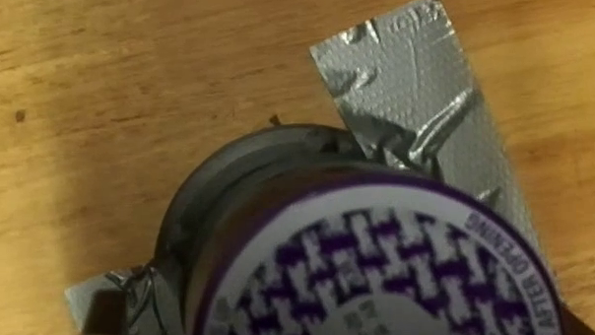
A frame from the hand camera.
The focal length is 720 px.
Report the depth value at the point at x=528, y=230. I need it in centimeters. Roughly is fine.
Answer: 27 cm
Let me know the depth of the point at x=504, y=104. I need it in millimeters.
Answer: 267 mm
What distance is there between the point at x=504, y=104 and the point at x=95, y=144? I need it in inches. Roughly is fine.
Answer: 6 in
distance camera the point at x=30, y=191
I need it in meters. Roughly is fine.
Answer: 0.25 m
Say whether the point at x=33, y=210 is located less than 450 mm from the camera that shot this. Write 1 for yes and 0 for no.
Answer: 1
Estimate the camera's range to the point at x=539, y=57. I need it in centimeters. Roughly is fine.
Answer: 27 cm
